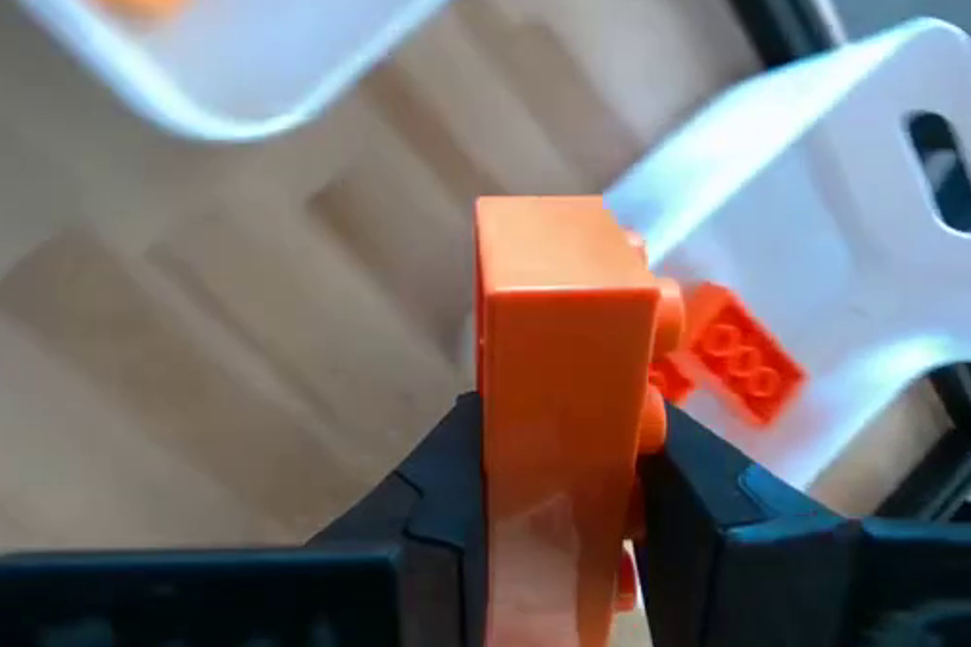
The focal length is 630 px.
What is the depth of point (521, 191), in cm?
24.4
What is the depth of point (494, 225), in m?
0.083
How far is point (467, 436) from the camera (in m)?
0.087
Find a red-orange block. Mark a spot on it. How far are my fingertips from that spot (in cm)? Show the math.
Where the fingertips would meet: pixel (552, 416), depth: about 10.9 cm
Red-orange block: pixel (751, 369), depth: about 26.6 cm
Forward = object depth - fingertip depth = 26.6 - 10.9 = 15.7 cm
Right of the fingertips: about 10.0 cm
Down from the fingertips: about 0.7 cm
Straight-line distance = sqrt(forward^2 + right^2 + down^2) = sqrt(15.7^2 + 10.0^2 + 0.7^2) = 18.6 cm
